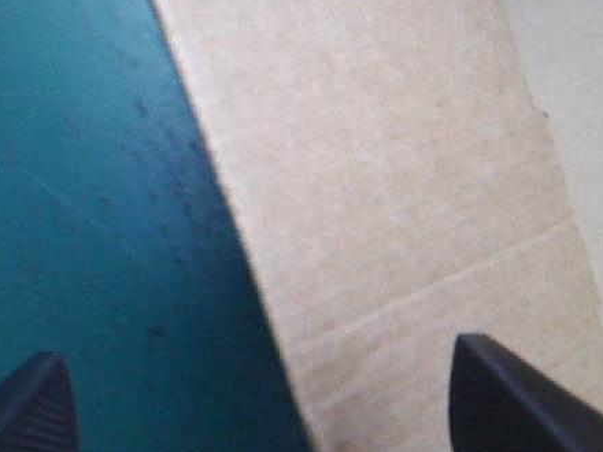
depth reading for the spot at (355, 419) ... 14.9 centimeters
how much farther the spot at (566, 173) is than the spot at (325, 17) ... 10.0 centimeters
nearer to lens (the spot at (199, 196) / the spot at (240, 130)) ... the spot at (240, 130)
lens-to-spot at (51, 156) distance ... 24.7 centimeters
depth at the spot at (151, 136) ... 24.9 centimeters
true distance the spot at (199, 196) to the spot at (151, 136) ... 2.9 centimeters
